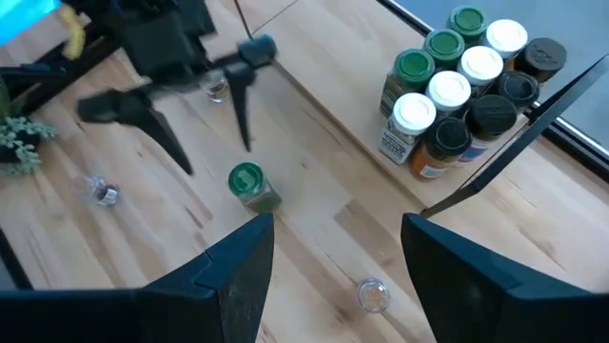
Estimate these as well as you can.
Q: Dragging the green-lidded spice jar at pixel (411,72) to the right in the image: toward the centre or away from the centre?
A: away from the centre
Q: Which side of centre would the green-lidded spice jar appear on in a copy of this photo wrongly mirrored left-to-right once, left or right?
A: left
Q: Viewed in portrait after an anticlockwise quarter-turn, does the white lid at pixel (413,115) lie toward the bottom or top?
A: top
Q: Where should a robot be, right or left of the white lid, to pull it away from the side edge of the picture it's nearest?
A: left
